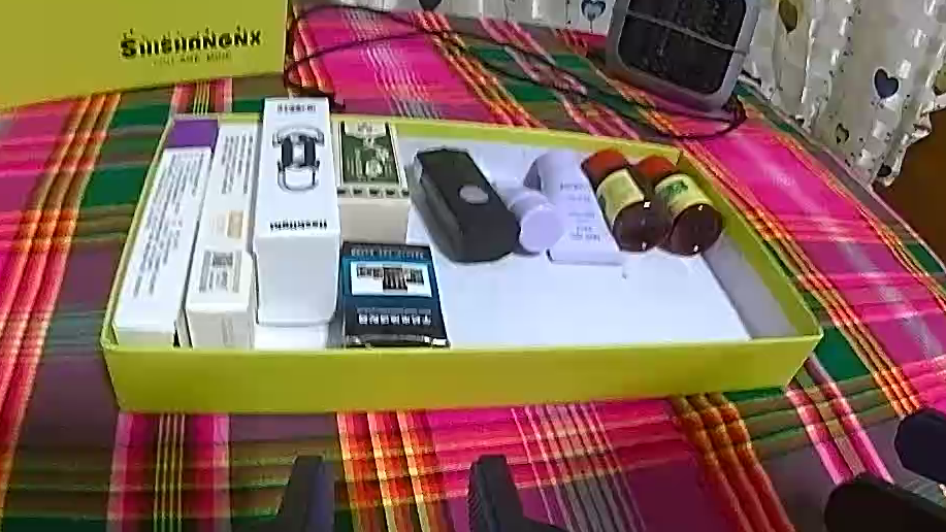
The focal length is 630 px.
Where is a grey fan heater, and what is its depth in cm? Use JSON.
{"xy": [684, 23], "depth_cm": 44.4}
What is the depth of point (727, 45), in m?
0.438
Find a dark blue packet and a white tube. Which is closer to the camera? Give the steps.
Dark blue packet: at (393, 294), depth ≈ 23.1 cm
White tube: at (578, 212), depth ≈ 29.7 cm
Comparison: 23.1 < 29.7
Closer to the camera: dark blue packet
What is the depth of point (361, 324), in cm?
21.9
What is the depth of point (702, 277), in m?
0.299
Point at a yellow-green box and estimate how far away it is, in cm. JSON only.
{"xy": [94, 26], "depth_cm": 33.9}
